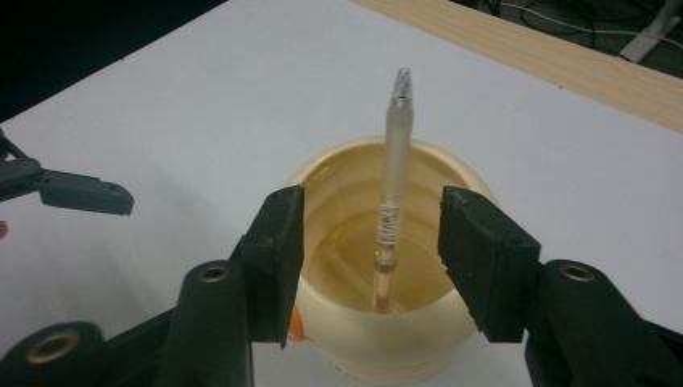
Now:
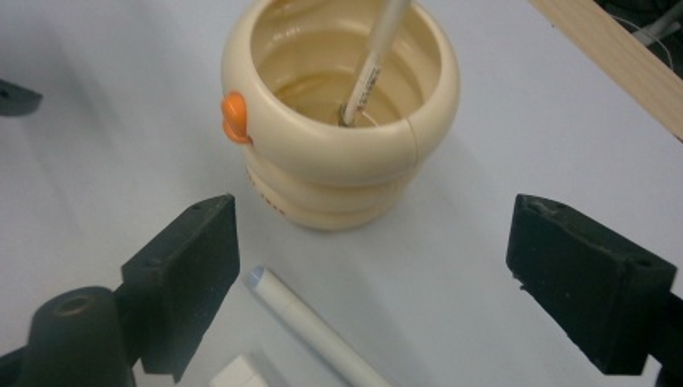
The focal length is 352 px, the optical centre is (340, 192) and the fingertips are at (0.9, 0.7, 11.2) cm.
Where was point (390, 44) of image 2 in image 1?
[405, 180]
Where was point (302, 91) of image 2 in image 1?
[338, 236]
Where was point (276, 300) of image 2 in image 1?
out of view
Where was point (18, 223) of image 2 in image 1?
out of view
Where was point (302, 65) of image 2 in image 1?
[332, 217]
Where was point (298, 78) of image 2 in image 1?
[332, 227]
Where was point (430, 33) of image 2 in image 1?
[439, 160]
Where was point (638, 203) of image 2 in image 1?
out of view
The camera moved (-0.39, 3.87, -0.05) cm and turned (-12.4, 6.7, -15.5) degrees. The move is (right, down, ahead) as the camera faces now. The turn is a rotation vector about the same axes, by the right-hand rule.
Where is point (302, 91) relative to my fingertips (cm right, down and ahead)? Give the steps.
In image 1: (338, 236)
Lens distortion: small
Corrected for the turn = (338, 236) rotated by (12.4, -6.7, 15.5) degrees = (296, 153)
Parallax in y = 153 - 91 = 62 px
Pixels from centre = 153 - 192 = -39 px
Depth = (focal length · move down - pixels from centre · move ahead) / parallax = (352 · 3.87 - (-39) · (-0.05)) / 62 = (1362.24 - 1.95) / 62 = 1360.29 / 62 = 21.9 cm
Right of the camera = (x - centre x) · depth / focal length = (302 - 340) · 21.9 / 352 = -2.4 cm
Down from the camera = (y - centre y) · depth / focal length = (91 - 192) · 21.9 / 352 = -6.3 cm
From the fingertips = (right, down, depth) - fingertips = (-2.4, -6.3, 21.9) - (0.9, 0.7, 11.2) = (-3.3, -7.0, 10.7) cm
Is that point where the fingertips would close? no
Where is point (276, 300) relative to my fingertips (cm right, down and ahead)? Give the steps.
In image 1: out of view, so can't triangulate
Depth ≈ 18.6 cm
Right of the camera = (x - centre x) · depth / focal length = (276 - 340) · 18.6 / 352 = -3.4 cm
Down from the camera = (y - centre y) · depth / focal length = (300 - 192) · 18.6 / 352 = 5.7 cm
From the fingertips = (right, down, depth) - fingertips = (-3.4, 5.7, 18.6) - (0.9, 0.7, 11.2) = (-4.3, 5.0, 7.4) cm
Is that point where the fingertips would close? no
